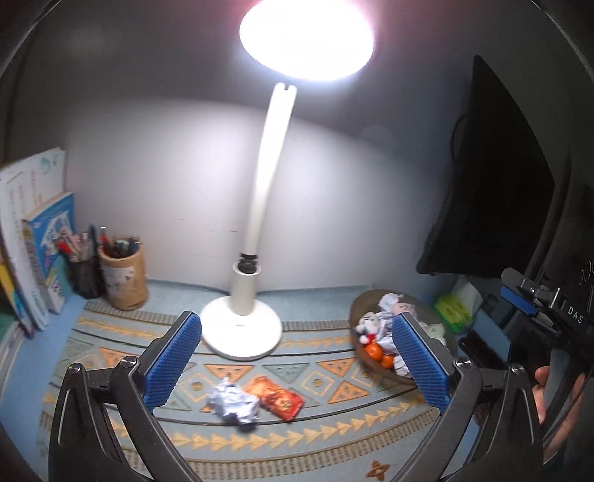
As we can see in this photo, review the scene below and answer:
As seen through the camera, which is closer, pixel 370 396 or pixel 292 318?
pixel 370 396

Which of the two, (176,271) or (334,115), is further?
(176,271)

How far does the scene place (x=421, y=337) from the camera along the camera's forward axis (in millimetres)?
83

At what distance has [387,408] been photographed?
31.1cm

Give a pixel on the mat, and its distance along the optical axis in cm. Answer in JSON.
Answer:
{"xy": [345, 423], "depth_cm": 28.2}

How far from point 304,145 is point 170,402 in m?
0.486

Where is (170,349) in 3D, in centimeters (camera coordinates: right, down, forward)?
(-5.1, 4.1, 7.6)

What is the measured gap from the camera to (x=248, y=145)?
1.205 feet

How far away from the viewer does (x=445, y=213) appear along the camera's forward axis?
0.405m

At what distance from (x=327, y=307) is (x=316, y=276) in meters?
0.085

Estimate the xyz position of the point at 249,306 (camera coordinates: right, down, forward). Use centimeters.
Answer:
(-8.8, 11.4, 43.1)

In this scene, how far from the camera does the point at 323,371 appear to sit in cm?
37.4

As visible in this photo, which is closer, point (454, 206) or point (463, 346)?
point (454, 206)

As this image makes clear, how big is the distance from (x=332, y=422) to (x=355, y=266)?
368 mm

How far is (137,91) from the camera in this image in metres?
0.263

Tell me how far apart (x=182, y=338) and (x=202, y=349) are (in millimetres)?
321

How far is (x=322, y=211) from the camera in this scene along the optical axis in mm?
461

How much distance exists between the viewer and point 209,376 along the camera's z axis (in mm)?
309
